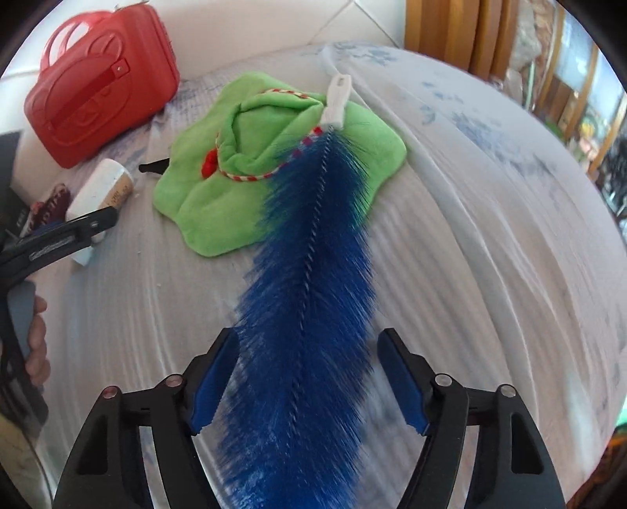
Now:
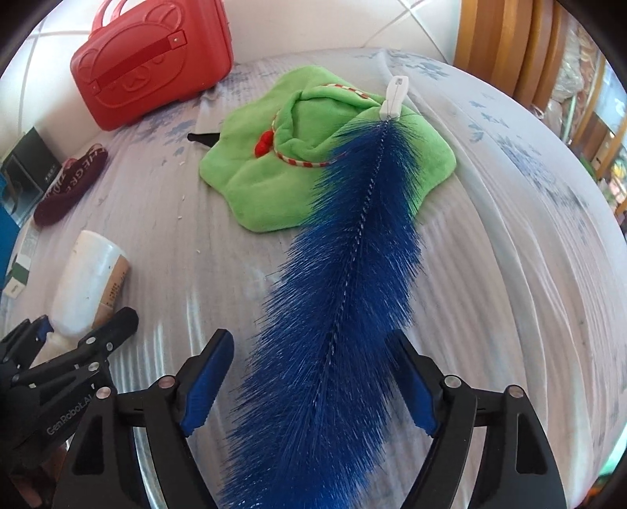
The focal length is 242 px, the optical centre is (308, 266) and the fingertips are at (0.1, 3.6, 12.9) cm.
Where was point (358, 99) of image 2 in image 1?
[297, 101]
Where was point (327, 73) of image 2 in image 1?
[265, 79]
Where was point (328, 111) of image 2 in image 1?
[268, 119]
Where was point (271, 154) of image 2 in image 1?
[217, 173]
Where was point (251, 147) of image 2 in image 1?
[198, 169]
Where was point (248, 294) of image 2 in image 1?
[209, 320]
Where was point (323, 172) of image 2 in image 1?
[268, 184]
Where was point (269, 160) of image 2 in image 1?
[216, 180]
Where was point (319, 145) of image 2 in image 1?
[260, 157]
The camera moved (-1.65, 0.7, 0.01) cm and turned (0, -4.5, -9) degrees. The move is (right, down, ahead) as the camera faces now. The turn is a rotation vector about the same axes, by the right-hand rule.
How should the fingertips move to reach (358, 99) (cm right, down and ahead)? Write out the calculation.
Same point in image 1: (297, 101)
Lens distortion: too large to triangulate
Depth ≈ 16.0 cm
Right of the camera ≈ 4.1 cm
Down from the camera ≈ -13.6 cm
From the fingertips = (right, down, depth) - fingertips = (4.1, -13.6, 16.0) - (0.1, 3.6, 12.9) = (4.0, -17.2, 3.1) cm
Between the fingers? no
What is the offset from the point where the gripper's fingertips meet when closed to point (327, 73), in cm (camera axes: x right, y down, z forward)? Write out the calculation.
Same point in image 1: (265, 79)
Lens distortion: too large to triangulate
Depth ≈ 18.3 cm
Right of the camera ≈ 1.8 cm
Down from the camera ≈ -19.1 cm
From the fingertips = (right, down, depth) - fingertips = (1.8, -19.1, 18.3) - (0.1, 3.6, 12.9) = (1.7, -22.7, 5.4) cm
Between the fingers? no
